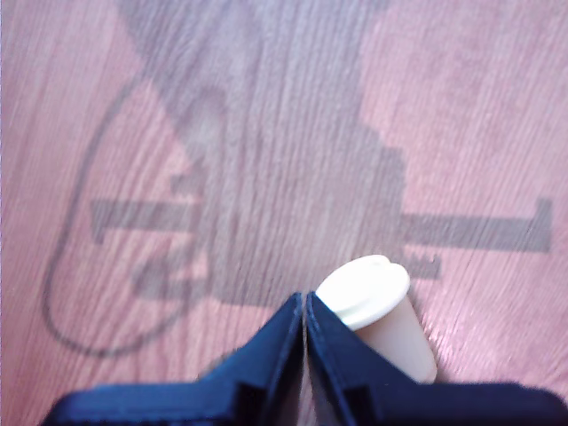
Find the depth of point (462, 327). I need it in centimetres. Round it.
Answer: 16 cm
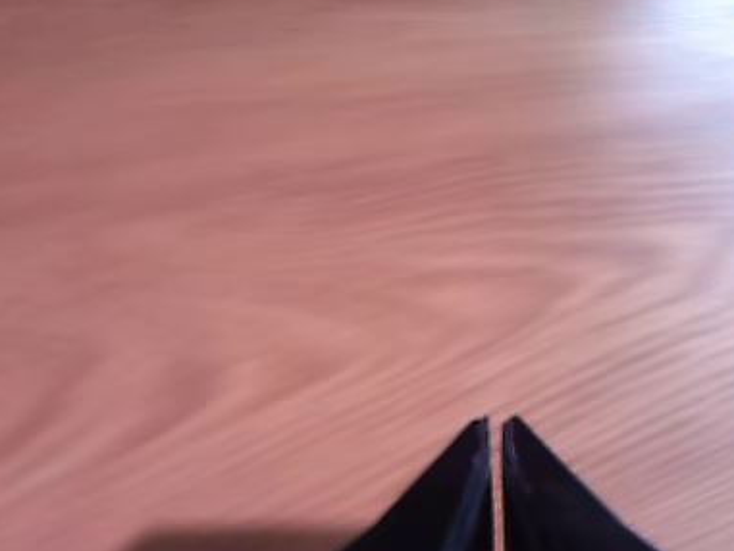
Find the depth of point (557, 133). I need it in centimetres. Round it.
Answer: 29 cm
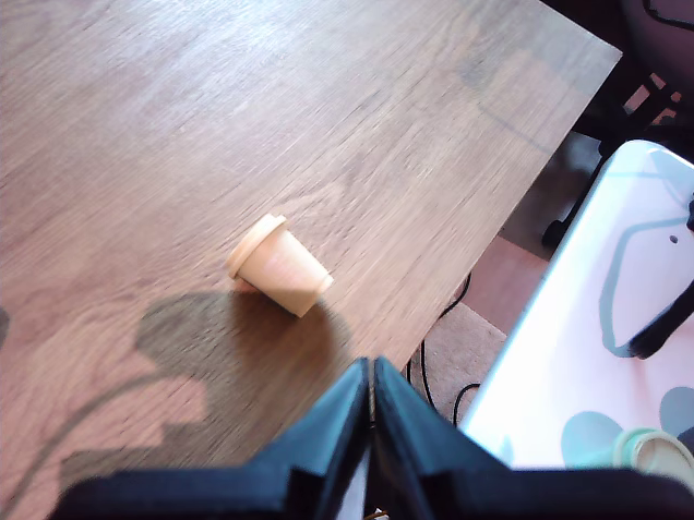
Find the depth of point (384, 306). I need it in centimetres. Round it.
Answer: 25 cm
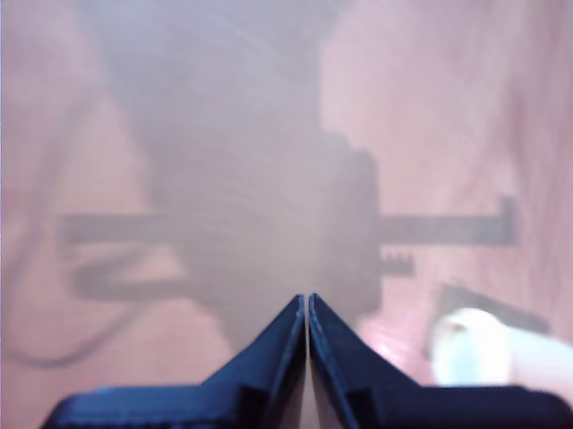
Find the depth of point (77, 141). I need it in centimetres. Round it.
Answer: 18 cm
